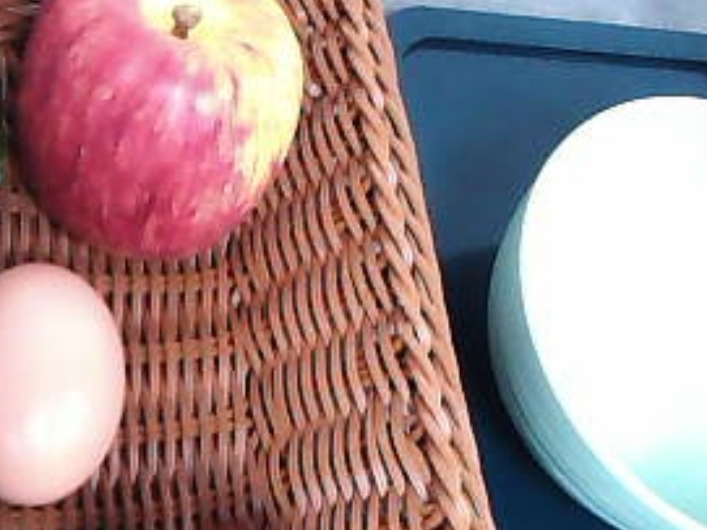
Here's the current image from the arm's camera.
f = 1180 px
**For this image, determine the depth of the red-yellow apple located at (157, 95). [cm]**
~27.2 centimetres

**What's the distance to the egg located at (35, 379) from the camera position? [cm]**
~26.2 centimetres

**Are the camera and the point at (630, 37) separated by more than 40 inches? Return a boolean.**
false

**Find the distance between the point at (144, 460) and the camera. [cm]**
~30.9 centimetres

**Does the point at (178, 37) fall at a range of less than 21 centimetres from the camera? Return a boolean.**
false

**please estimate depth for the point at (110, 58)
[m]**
~0.271 metres

